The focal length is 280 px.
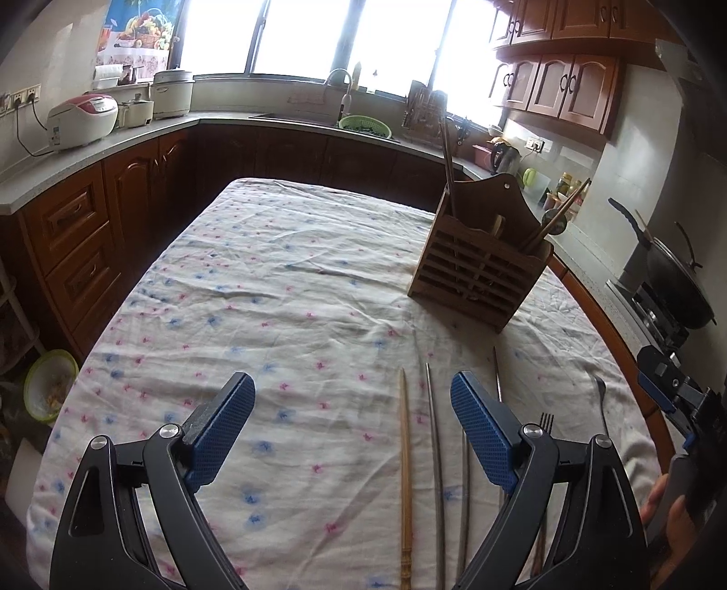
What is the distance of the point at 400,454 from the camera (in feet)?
0.624

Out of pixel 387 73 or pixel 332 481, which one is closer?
pixel 332 481

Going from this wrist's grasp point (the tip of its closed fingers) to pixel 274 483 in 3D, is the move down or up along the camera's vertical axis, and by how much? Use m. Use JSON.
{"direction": "down", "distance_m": 0.090}

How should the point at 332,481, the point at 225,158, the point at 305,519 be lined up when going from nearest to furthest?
the point at 305,519 → the point at 332,481 → the point at 225,158

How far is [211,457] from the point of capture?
70 millimetres

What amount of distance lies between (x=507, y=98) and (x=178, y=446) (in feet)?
6.552

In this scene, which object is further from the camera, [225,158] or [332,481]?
[225,158]

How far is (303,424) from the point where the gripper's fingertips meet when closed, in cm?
9.4

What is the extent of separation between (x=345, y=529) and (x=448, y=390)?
0.161 meters

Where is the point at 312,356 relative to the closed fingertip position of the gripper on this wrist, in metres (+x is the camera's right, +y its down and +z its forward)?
(-0.033, 0.018, 0.115)

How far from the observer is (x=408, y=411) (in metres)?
0.222

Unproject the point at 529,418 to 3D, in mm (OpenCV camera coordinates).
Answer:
(192, 129, 235)

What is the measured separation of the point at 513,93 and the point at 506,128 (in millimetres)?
562

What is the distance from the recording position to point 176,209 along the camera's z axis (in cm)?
119.5

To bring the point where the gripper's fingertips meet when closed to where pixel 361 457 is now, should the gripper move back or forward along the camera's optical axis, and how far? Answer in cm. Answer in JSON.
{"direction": "forward", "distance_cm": 5.2}

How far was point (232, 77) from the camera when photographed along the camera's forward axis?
56.23 inches

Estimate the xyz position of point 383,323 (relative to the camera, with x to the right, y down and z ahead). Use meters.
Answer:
(0.036, 0.027, 0.298)

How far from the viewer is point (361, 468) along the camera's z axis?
17.6cm

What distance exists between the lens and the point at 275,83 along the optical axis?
140.9cm

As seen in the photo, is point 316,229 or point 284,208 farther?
point 284,208

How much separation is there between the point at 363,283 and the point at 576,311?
0.476 m

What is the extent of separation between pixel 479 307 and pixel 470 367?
89 millimetres

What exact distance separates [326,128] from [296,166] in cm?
25.0

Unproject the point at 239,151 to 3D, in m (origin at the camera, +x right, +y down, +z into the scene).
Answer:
(-0.569, -0.755, 1.224)

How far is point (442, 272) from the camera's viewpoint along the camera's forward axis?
32.2 centimetres

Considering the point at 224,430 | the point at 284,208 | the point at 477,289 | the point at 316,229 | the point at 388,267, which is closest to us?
the point at 224,430

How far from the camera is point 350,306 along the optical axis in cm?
30.9
